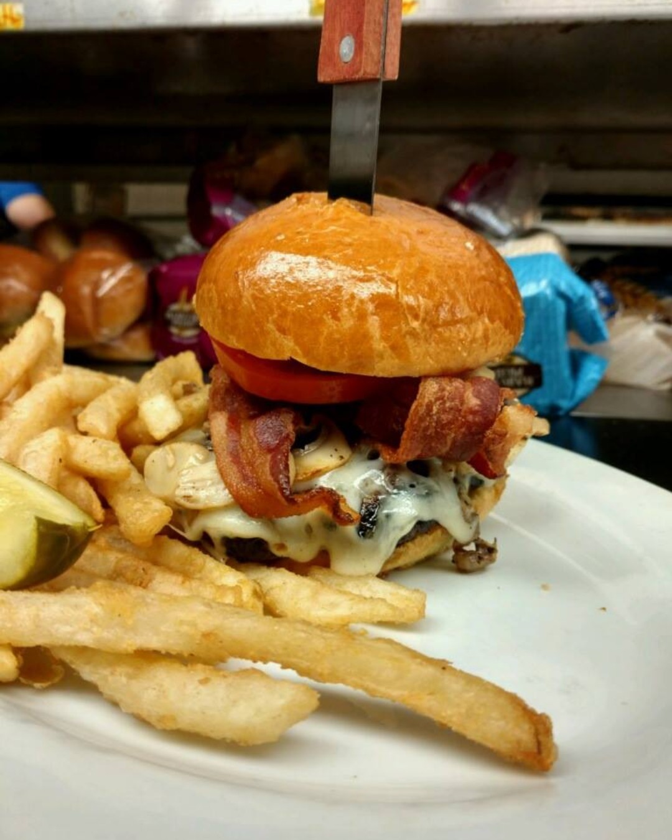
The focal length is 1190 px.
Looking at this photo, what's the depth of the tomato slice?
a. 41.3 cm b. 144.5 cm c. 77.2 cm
a
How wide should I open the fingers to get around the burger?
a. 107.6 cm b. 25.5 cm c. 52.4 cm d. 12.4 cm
d
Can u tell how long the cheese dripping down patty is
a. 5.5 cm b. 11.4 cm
b
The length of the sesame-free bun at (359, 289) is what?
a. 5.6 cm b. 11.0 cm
b
